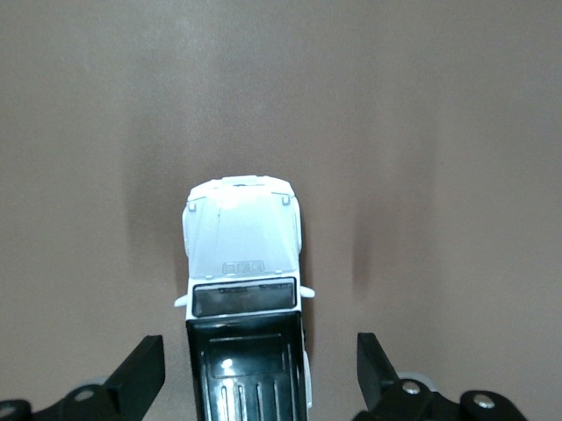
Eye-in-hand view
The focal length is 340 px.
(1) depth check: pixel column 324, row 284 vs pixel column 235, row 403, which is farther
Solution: pixel column 324, row 284
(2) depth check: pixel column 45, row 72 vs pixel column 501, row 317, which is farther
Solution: pixel column 501, row 317
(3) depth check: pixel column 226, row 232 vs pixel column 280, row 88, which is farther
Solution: pixel column 280, row 88
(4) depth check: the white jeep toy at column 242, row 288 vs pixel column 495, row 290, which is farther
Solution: pixel column 495, row 290
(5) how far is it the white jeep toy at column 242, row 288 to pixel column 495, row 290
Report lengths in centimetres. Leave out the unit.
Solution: 13.9
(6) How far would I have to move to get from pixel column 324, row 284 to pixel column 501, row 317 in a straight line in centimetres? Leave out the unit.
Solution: 10.0
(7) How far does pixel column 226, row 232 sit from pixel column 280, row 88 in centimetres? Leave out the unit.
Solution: 7.4
